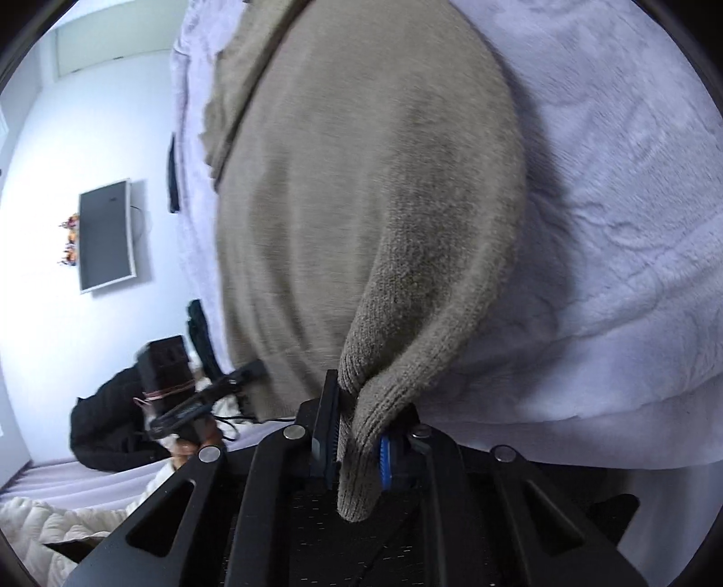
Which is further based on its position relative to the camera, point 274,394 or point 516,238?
point 274,394

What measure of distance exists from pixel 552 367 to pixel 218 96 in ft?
1.632

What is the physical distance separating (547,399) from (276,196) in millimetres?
196

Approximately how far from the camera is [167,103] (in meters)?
1.292

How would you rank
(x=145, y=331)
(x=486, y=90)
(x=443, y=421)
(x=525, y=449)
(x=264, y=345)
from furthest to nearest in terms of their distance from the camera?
(x=145, y=331), (x=264, y=345), (x=443, y=421), (x=525, y=449), (x=486, y=90)

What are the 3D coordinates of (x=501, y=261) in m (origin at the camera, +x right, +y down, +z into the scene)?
(0.042, -0.013, 0.073)

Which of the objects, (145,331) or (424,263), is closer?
(424,263)

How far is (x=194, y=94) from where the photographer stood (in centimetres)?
50.6

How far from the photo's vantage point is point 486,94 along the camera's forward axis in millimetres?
64

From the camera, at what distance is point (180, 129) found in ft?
2.022

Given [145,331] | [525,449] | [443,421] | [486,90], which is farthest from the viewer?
[145,331]

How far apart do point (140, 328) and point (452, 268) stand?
5.917 feet

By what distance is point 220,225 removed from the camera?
349mm

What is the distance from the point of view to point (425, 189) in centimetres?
8.8

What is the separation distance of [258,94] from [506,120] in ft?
0.829

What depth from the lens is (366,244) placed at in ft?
0.389

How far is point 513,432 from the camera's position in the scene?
0.112 m

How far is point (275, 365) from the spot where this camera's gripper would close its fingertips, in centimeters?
12.6

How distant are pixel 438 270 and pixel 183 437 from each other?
0.289 m

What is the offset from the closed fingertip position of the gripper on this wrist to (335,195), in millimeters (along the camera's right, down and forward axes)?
(-12, -92, 3)

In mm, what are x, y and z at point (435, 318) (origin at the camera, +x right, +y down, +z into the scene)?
(27, 4, 93)

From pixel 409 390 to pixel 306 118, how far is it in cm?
16.3

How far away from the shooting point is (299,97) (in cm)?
14.3

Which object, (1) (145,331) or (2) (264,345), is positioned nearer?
(2) (264,345)

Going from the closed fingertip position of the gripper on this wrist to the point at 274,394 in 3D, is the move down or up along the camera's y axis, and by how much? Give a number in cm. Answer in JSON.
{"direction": "down", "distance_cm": 5.2}

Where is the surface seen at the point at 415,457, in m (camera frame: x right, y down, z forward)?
(0.018, 0.045, 0.073)

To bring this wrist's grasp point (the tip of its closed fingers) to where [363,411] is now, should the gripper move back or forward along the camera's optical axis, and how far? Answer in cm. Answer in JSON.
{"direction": "back", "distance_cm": 3.6}
